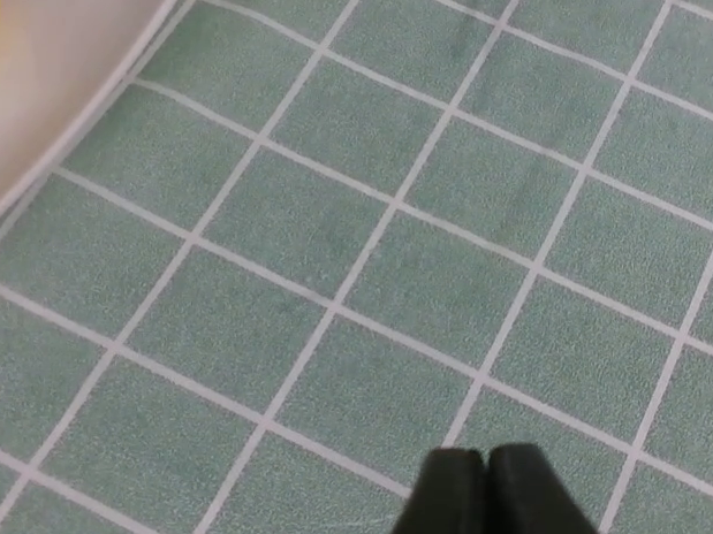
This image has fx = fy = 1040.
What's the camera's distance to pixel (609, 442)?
295 mm
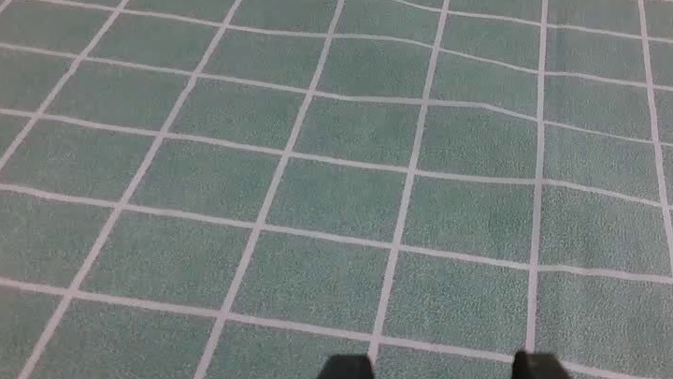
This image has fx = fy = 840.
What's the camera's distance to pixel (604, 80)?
375 mm
